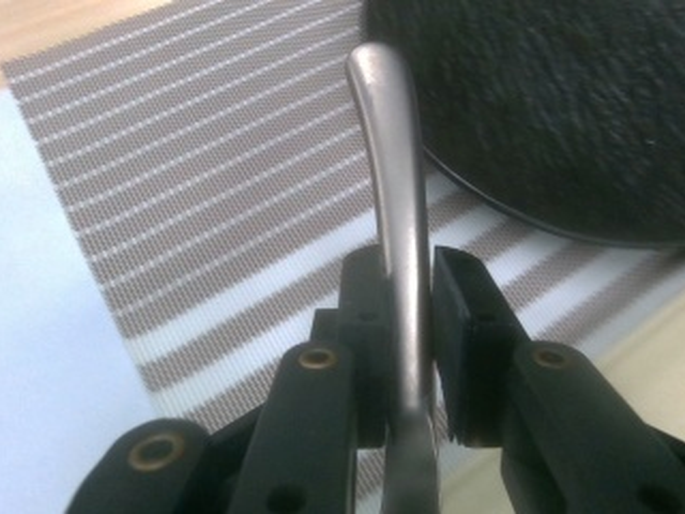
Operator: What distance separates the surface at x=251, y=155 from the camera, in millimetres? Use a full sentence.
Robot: The surface at x=251, y=155 has a depth from the camera of 203 mm.
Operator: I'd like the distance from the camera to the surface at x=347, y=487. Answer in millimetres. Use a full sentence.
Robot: The surface at x=347, y=487 is at a depth of 50 mm.
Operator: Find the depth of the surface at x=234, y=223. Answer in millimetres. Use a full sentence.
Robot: Along the camera's viewing axis, the surface at x=234, y=223 is 190 mm out.
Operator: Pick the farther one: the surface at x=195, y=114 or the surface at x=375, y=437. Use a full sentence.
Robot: Of the surface at x=195, y=114 and the surface at x=375, y=437, the one sitting further away is the surface at x=195, y=114.
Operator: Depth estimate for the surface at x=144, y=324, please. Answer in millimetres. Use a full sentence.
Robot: In camera coordinates, the surface at x=144, y=324 has a depth of 176 mm.
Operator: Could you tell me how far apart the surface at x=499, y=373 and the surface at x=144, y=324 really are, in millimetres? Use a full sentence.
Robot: Between the surface at x=499, y=373 and the surface at x=144, y=324, the distance is 141 mm.
